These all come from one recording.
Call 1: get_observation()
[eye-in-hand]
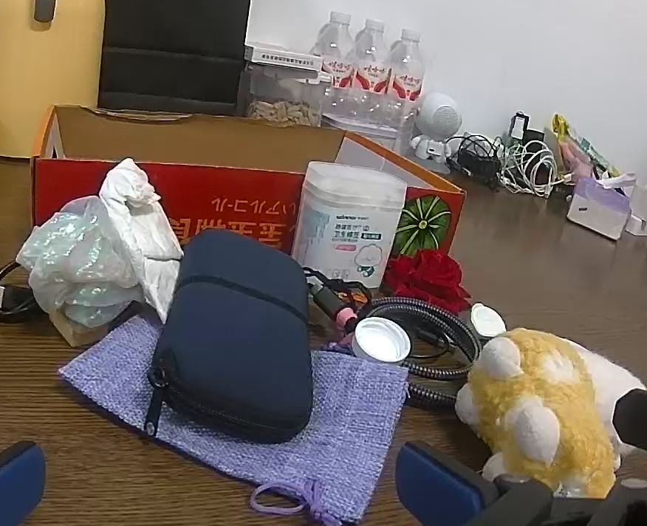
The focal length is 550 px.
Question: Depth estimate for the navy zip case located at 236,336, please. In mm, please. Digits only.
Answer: 234

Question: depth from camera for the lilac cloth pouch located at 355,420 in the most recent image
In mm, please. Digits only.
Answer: 239

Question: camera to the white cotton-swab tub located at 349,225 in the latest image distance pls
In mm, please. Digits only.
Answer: 352

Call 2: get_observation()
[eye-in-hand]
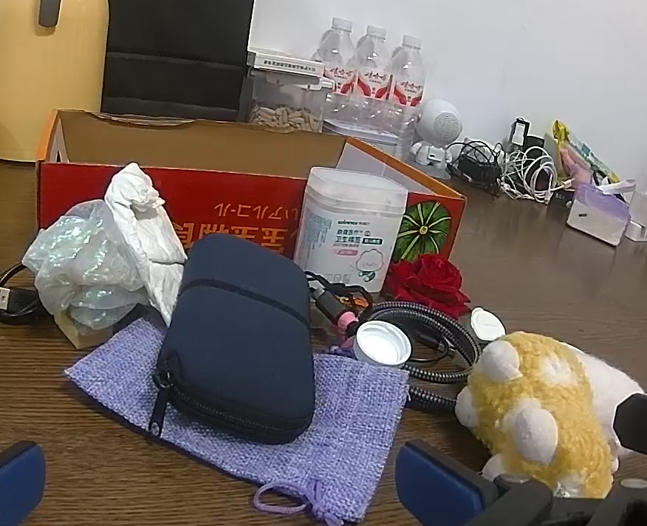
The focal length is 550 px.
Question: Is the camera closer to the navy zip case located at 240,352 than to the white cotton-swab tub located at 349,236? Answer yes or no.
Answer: yes

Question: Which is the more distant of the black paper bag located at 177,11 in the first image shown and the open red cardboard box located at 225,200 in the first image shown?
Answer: black paper bag

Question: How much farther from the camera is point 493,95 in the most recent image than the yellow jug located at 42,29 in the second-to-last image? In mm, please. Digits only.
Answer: 504

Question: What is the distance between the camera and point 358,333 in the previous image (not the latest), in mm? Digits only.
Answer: 282

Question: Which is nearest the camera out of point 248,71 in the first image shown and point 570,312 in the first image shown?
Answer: point 570,312 in the first image shown

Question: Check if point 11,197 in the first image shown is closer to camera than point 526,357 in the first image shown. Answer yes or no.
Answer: no

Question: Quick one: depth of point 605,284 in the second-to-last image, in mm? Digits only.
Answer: 572

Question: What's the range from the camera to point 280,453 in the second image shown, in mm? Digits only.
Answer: 219

